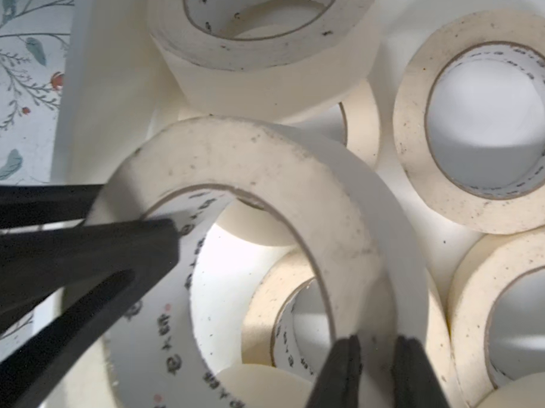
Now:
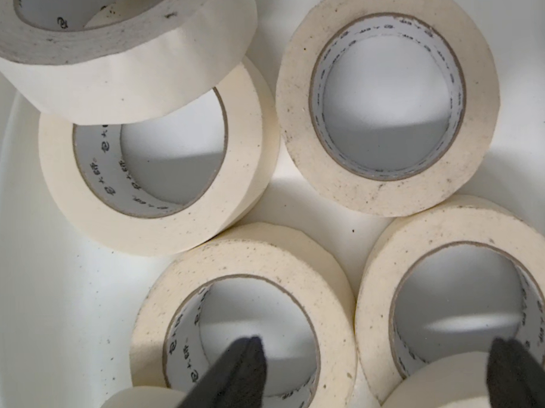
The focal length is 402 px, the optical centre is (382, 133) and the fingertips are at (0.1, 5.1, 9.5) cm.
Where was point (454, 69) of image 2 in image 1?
out of view
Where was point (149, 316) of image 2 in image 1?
[262, 301]
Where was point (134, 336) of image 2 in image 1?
[246, 318]
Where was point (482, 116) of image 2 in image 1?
out of view
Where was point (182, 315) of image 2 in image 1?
[288, 303]
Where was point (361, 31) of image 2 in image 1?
[472, 55]
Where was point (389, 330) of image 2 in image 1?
[483, 341]
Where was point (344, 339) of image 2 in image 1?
[441, 344]
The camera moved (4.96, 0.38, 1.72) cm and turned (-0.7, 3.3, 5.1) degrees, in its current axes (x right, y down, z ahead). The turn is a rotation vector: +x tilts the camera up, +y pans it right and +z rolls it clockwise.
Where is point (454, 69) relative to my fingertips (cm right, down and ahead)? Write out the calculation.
Same point in image 1: out of view, so can't triangulate
Estimated depth: about 21.9 cm
Right of the camera: about 3.9 cm
Down from the camera: about -3.2 cm
Offset = (right, down, depth) - fingertips = (3.9, -3.2, 21.9) - (0.1, 5.1, 9.5) = (3.8, -8.3, 12.4) cm
Between the fingers? no
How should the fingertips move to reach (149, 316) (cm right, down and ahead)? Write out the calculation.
Same point in image 1: (262, 301)
Lens distortion: small
Corrected for the turn = (262, 301) rotated by (0.7, -3.3, -5.1) degrees = (253, 309)
Disparity in x = 253 - 149 = 104 px
Pixels from centre = 253 - 382 = -129 px
Depth = (focal length * move right - pixels from centre * move ahead) / disparity = (402 * 4.96 - (-129) * 1.72) / 104 = (1993.92 - (-221.88)) / 104 = 2215.8 / 104 = 21.3 cm
Right of the camera: about -12.4 cm
Down from the camera: about 9.0 cm
Offset = (right, down, depth) - fingertips = (-12.4, 9.0, 21.3) - (0.1, 5.1, 9.5) = (-12.5, 3.9, 11.8) cm
Between the fingers? no
